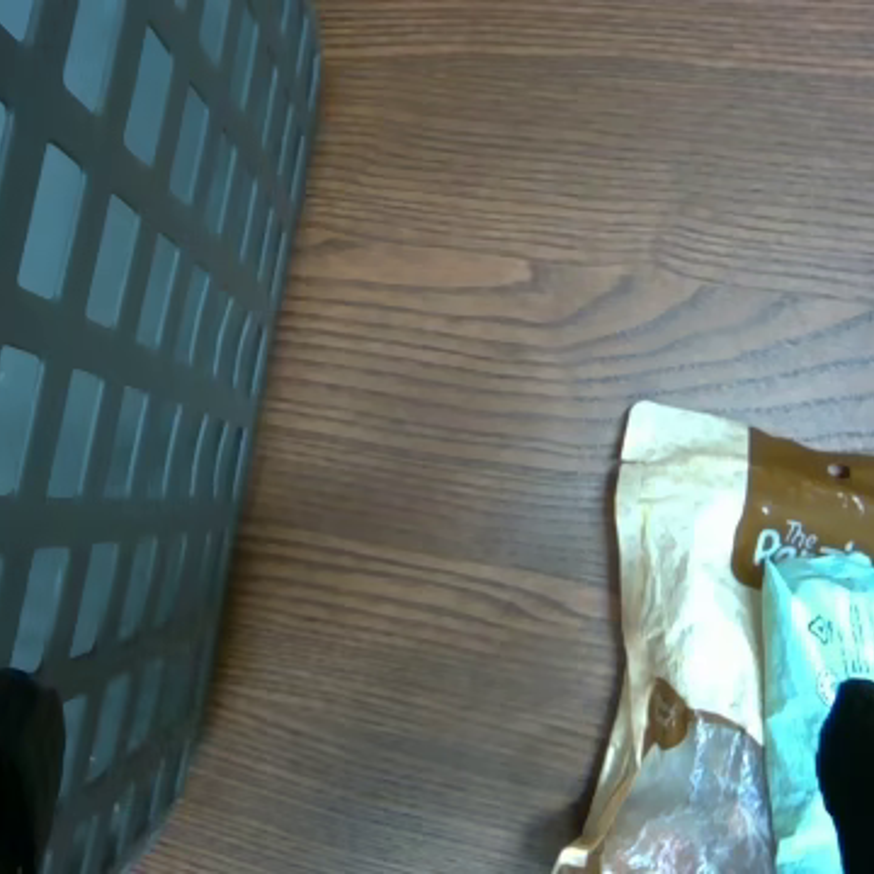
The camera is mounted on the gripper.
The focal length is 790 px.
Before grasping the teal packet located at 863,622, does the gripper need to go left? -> No
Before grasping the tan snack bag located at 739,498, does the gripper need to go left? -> No
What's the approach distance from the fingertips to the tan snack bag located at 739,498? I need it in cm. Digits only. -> 16.5
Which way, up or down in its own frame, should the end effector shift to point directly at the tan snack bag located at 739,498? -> down
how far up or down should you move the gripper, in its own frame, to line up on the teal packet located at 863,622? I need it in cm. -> 8.8 down
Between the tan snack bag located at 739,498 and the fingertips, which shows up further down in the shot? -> The fingertips
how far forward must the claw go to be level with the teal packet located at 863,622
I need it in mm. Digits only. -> 125
